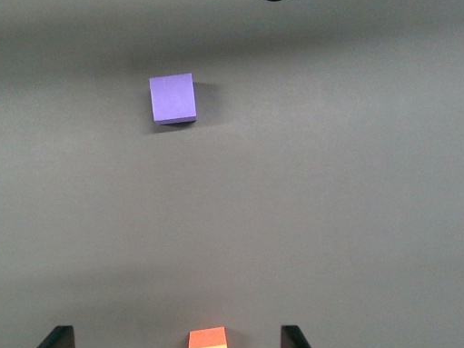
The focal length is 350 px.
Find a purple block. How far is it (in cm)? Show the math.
Position in the image: (172, 92)
Endpoints: (170, 75), (175, 123)
Size in the image = sqrt((175 - 170)^2 + (123 - 75)^2) = 48 px
Actual size ≈ 6.7 cm
Depth = focal length * actual size / size in the image = 350 * 6.7 / 48 = 48.9 cm
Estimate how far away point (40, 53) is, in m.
0.548
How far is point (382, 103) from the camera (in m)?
0.548
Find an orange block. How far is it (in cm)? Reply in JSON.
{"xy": [208, 346], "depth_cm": 55.6}
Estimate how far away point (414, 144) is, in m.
0.557
